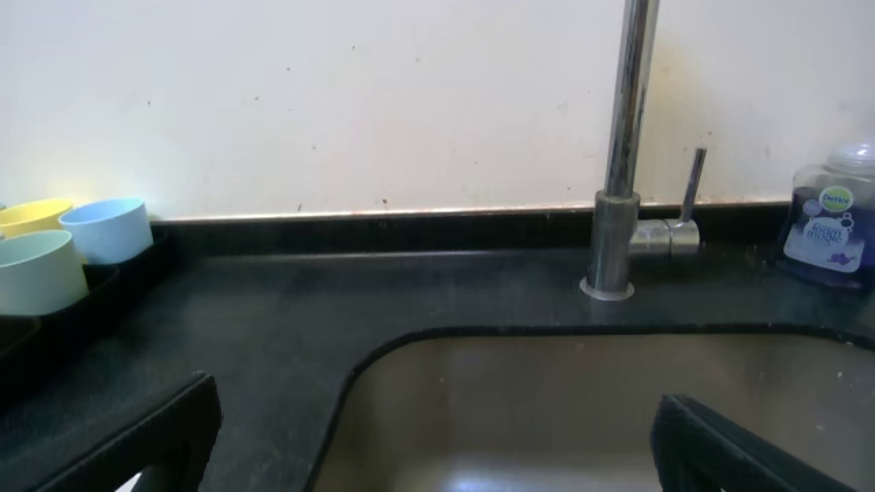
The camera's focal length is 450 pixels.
the faucet at (626, 237) forward distance from tips along the gripper's axis (millimeters) ... 276
side shift to align with the faucet at (626, 237) (millimeters; count right as positive) ... 159
the black tray at (44, 339) lateral offset from the fingertips (millimeters; positive means right) ... -312
forward reach from the gripper tips to the black tray at (44, 339) (millimeters) ... 200
